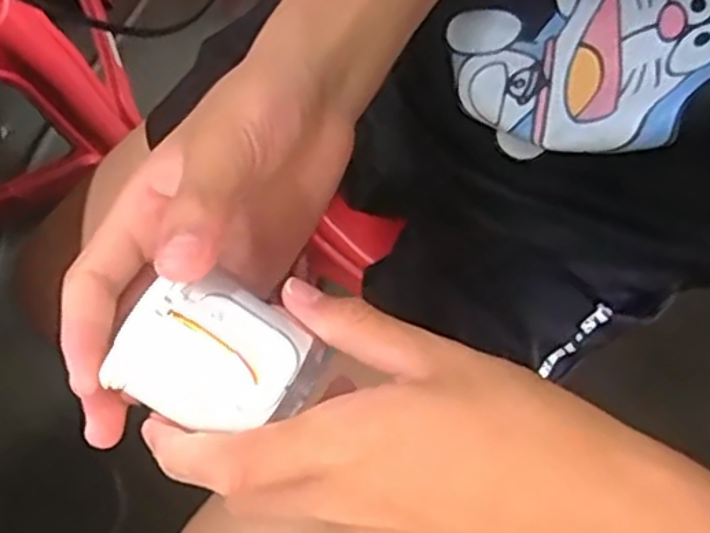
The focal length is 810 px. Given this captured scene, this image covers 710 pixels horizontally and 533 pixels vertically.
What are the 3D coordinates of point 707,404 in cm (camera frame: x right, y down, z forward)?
(43.9, 17.2, 102.0)

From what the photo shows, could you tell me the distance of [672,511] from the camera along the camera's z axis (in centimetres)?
24.0

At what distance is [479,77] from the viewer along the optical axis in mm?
467

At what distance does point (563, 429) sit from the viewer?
25.5 cm

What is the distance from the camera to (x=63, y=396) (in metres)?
1.145

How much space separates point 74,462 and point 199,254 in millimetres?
980

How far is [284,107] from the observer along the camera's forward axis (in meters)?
0.317

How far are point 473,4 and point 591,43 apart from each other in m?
0.081

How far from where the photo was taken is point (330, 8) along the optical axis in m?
0.355

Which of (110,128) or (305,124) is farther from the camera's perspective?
(110,128)

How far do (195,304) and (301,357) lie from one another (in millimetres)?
41

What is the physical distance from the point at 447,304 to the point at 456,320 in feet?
0.046

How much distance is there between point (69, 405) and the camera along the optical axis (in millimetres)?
1133

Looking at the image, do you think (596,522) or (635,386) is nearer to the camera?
(596,522)

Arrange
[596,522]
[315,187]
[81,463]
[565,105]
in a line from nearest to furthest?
[596,522]
[315,187]
[565,105]
[81,463]

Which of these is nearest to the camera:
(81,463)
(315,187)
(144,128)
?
(315,187)

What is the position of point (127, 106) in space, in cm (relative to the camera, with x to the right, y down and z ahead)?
(-29.8, -20.9, 105.2)

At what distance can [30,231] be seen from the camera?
3.517ft

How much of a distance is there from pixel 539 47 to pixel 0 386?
2.930 feet

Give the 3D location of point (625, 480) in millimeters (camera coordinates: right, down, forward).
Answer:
(81, 64, 244)

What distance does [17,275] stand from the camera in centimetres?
107.5

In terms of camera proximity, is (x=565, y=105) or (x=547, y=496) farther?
(x=565, y=105)

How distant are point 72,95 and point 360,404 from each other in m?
0.773
